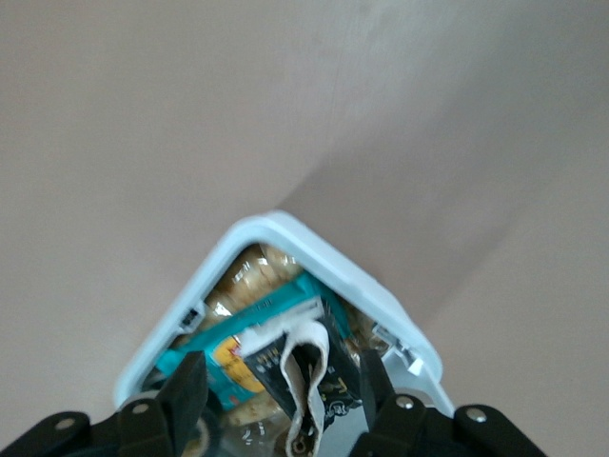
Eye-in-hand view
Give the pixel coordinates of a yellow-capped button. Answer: I don't see a yellow-capped button.
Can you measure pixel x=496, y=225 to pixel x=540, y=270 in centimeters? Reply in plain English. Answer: It's about 5.7cm.
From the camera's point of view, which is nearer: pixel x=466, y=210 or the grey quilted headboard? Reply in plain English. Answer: I can't find the grey quilted headboard in this picture.
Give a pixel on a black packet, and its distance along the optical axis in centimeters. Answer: x=267, y=365, 19.6cm
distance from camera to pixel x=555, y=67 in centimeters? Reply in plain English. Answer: About 29.4cm.
